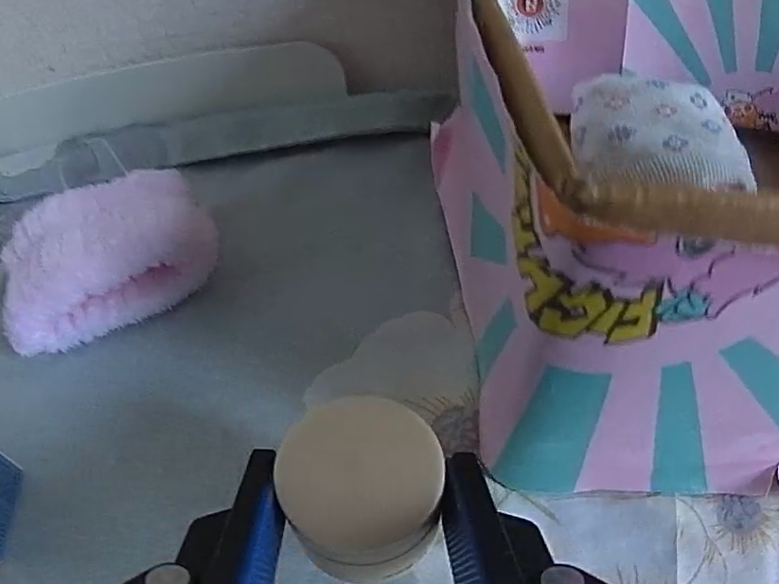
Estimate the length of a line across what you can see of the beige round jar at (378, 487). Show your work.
Actual size: about 3.1 cm
Edges: (275, 487), (443, 487)
Size in pixels = 443 - 275 = 168 px
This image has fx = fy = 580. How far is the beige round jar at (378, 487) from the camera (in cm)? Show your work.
Distance from the camera = focal length * actual size / size in pixels = 580 * 3.1 / 168 = 10.7 cm
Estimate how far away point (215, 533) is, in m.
0.088
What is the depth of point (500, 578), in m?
0.074
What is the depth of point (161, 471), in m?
0.161
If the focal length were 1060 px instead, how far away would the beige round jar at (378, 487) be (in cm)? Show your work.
Distance from the camera = focal length * actual size / size in pixels = 1060 * 3.1 / 168 = 19.6 cm
